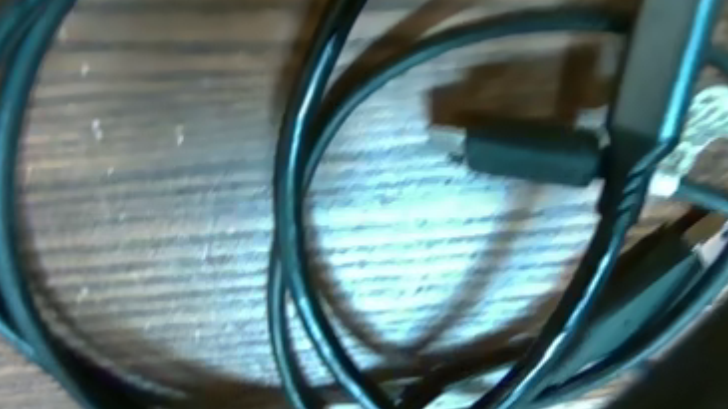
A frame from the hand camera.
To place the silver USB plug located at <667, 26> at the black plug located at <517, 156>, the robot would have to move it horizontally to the left in the image.
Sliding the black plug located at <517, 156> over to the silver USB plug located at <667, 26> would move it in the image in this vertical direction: up.
